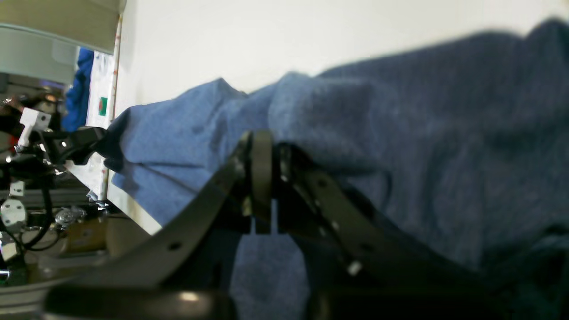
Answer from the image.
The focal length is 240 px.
1. Which is the far one, point (x=94, y=26) or point (x=509, y=242)?
My answer is point (x=94, y=26).
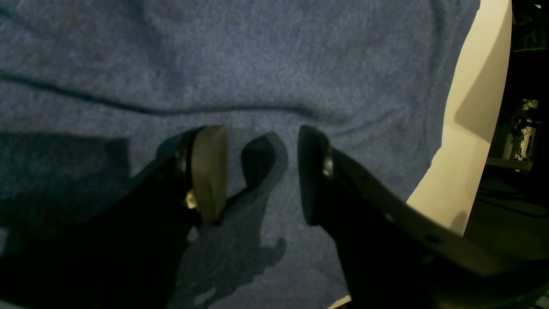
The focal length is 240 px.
2. Which is the far one, point (x=197, y=33) or point (x=52, y=32)?
My answer is point (x=197, y=33).
